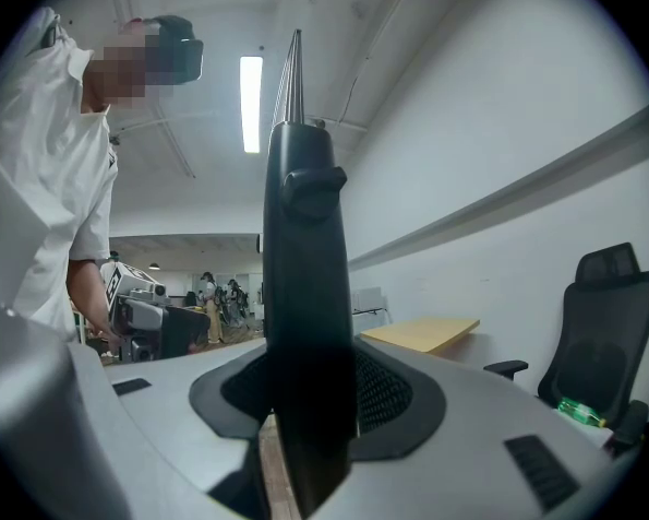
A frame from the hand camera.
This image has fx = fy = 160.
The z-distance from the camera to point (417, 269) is 5.1 feet.
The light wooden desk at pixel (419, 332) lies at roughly 3.1 feet from the camera.
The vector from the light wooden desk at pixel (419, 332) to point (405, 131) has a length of 6.1 feet.
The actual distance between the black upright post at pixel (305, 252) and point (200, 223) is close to 11.8 feet.
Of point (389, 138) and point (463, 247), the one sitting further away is point (389, 138).
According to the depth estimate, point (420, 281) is 5.0 feet from the camera.
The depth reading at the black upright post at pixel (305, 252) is 0.3 feet.
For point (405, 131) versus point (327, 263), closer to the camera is point (327, 263).
